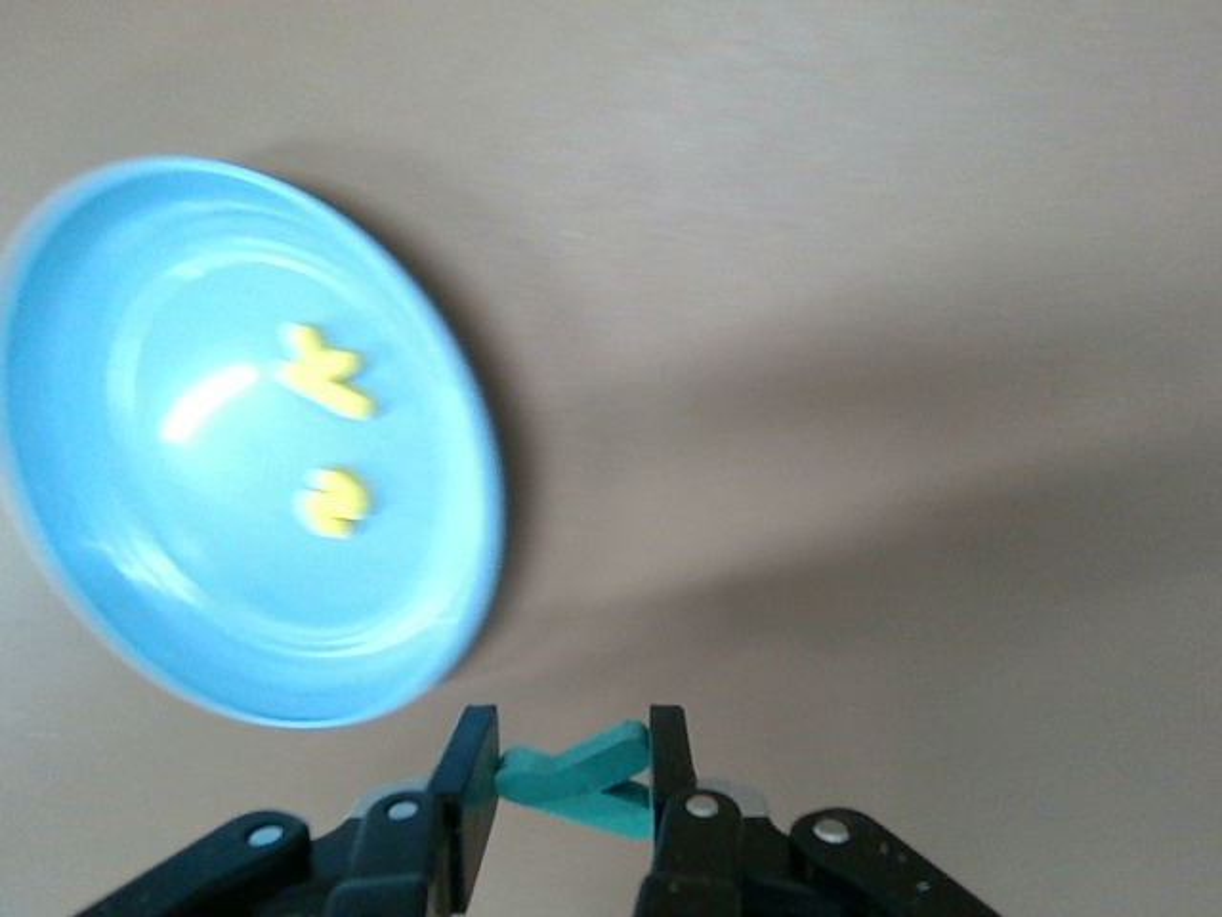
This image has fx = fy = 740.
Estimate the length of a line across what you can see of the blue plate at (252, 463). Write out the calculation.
Physical size ≈ 19.8 cm
Edges: (74, 184), (415, 696)
Size in pixels = √((415 − 74)² + (696 − 184)²) = 615 px
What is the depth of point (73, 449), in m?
0.278
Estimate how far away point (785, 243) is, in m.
0.207
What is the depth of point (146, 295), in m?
0.258
